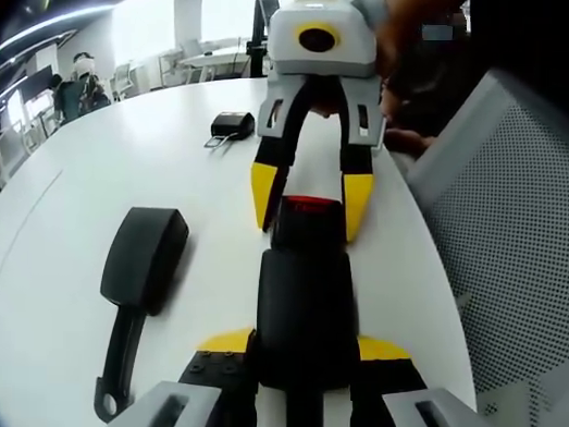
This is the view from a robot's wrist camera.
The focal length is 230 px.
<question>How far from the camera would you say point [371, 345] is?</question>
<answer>8.5 cm</answer>
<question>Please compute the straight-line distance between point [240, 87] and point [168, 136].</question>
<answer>27.5 cm</answer>
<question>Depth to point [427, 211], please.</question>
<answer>22.5 cm</answer>
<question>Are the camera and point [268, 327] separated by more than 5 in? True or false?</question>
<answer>false</answer>
